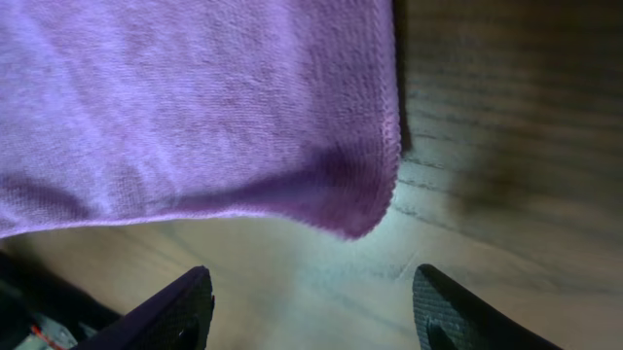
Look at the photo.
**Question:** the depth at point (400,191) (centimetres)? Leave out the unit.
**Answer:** 10.6

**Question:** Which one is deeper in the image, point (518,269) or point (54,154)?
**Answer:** point (54,154)

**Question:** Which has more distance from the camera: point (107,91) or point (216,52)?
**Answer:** point (107,91)

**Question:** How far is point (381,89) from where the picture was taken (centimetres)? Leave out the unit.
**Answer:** 8.8

